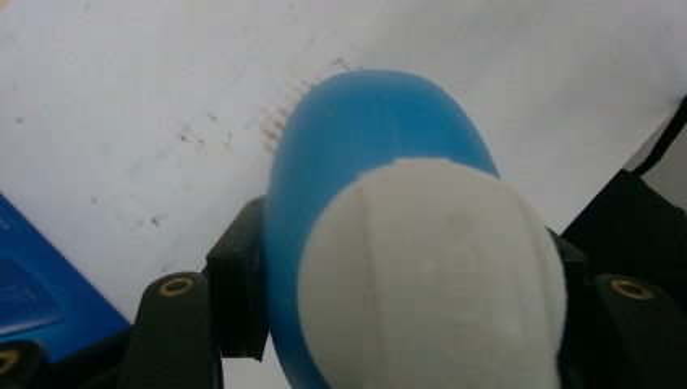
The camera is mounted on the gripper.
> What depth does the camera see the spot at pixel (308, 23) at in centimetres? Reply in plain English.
Around 31.4 centimetres.
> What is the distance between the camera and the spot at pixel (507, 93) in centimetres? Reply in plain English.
The spot at pixel (507, 93) sits about 30.8 centimetres away.
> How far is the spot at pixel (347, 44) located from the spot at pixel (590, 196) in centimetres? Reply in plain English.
I'd say 25.0 centimetres.
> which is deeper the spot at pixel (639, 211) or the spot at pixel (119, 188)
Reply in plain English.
The spot at pixel (639, 211) lies farther out.
